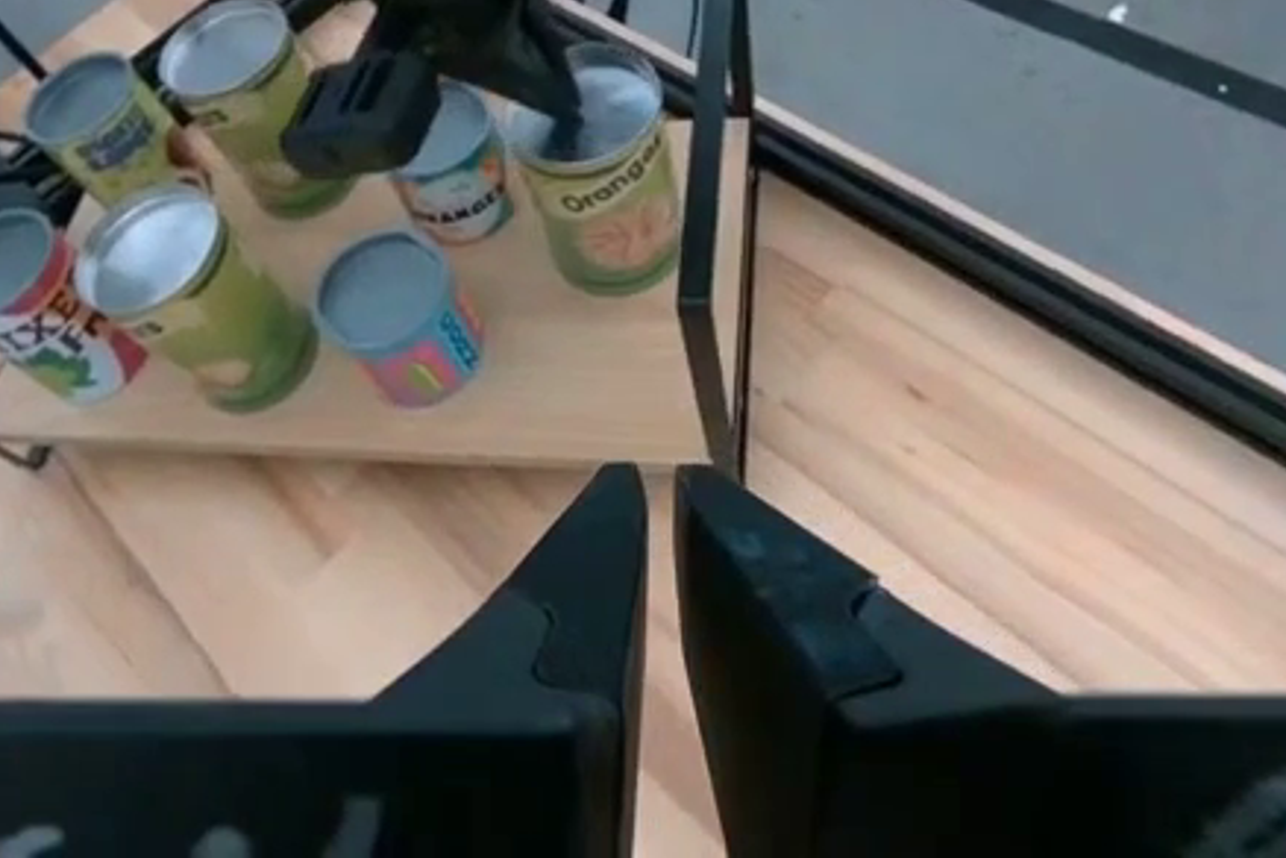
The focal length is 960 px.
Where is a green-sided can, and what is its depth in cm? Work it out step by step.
Pixel: (236, 74)
Endpoints: (208, 10), (295, 219)
Apparent size = √((295 - 208)² + (219 - 10)²) = 226 px
Actual size ≈ 11.6 cm
Distance = focal length · actual size / apparent size = 960 · 11.6 / 226 = 49.3 cm
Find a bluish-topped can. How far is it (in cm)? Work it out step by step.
Pixel: (397, 318)
Endpoints: (345, 252), (466, 380)
Apparent size = √((466 - 345)² + (380 - 252)²) = 176 px
Actual size ≈ 8.2 cm
Distance = focal length · actual size / apparent size = 960 · 8.2 / 176 = 44.7 cm
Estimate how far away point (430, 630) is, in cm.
44.9
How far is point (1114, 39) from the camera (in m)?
1.60
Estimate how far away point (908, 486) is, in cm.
43.7
